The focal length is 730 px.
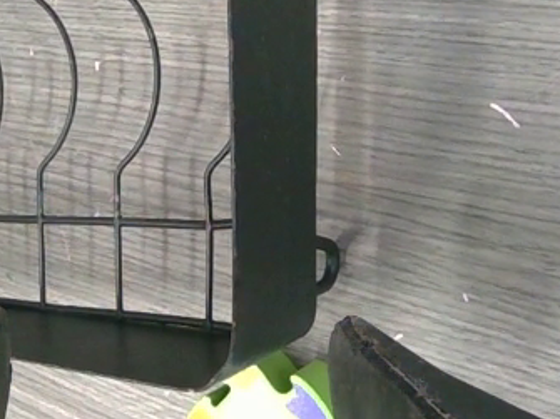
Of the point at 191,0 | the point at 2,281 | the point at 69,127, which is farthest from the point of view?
the point at 2,281

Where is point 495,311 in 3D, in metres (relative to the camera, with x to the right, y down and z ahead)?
(0.059, 0.029, 0.209)

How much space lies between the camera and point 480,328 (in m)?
0.211

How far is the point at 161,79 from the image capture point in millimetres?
235

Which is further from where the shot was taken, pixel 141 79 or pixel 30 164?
pixel 30 164

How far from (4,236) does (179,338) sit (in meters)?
0.106

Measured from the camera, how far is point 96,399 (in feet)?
0.923

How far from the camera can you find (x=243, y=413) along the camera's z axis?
228 millimetres

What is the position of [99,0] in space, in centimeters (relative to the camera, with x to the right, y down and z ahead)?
(-6.6, -7.6, 26.0)

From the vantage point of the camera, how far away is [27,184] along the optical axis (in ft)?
0.941

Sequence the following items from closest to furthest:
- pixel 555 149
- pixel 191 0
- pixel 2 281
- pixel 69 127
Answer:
pixel 555 149
pixel 191 0
pixel 69 127
pixel 2 281

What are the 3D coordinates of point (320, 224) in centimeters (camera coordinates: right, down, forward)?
(1.2, 0.5, 22.9)

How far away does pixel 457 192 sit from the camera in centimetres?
21.1

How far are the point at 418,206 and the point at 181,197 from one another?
3.26 inches

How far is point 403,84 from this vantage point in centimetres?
21.4

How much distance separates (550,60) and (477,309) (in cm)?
6.9

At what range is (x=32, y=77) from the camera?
279mm

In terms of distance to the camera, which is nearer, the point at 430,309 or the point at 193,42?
the point at 430,309

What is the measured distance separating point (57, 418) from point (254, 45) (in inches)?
7.67

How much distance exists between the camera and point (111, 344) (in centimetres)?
23.1

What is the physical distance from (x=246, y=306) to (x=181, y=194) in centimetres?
8.9

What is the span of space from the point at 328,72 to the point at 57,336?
12.6cm

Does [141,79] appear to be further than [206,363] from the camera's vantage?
Yes
